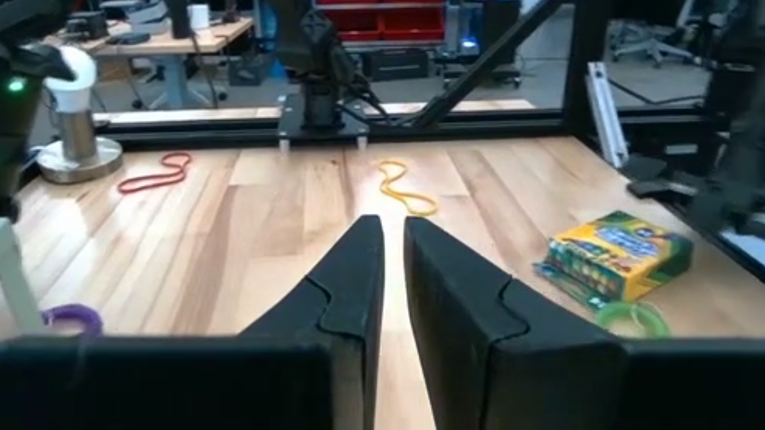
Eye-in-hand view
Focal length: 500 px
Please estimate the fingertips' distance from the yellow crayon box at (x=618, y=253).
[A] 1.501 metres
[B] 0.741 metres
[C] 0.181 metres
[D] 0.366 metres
[D]
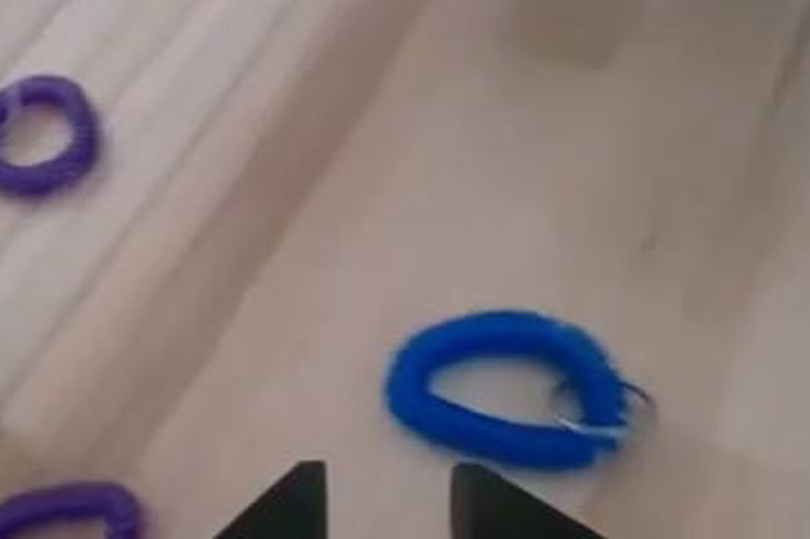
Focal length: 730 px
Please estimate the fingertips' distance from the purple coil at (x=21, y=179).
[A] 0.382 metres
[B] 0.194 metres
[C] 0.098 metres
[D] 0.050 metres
[B]
